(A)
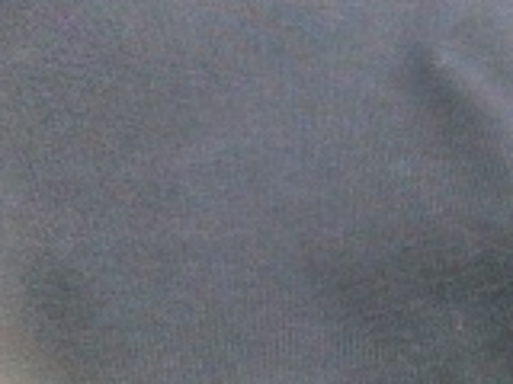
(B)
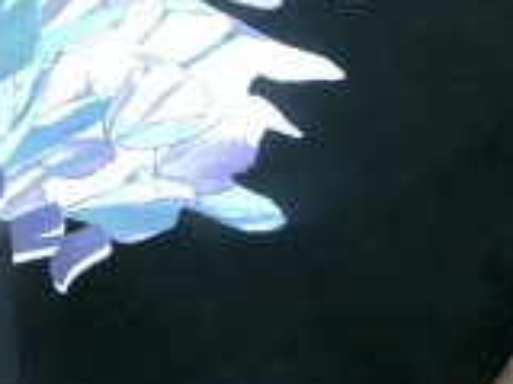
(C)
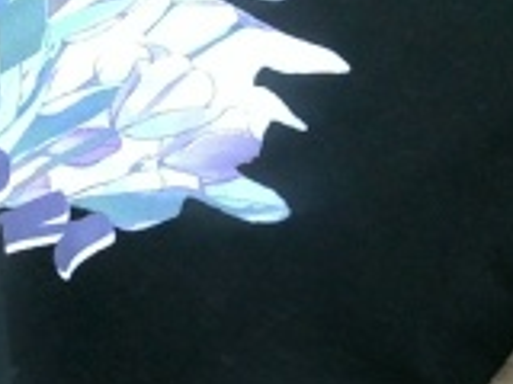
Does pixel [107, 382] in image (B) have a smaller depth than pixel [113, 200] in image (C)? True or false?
true
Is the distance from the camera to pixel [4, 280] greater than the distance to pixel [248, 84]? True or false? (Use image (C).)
false
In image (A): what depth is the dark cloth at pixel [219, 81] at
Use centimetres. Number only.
11
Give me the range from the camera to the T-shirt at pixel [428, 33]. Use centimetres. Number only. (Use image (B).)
14
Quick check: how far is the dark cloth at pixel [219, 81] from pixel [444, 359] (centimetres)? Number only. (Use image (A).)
5
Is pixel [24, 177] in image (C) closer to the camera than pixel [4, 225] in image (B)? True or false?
false
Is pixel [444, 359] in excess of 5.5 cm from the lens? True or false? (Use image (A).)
true
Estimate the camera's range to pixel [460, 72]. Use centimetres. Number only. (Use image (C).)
13
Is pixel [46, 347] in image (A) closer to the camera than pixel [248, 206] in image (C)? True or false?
true
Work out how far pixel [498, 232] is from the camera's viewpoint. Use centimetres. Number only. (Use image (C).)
11
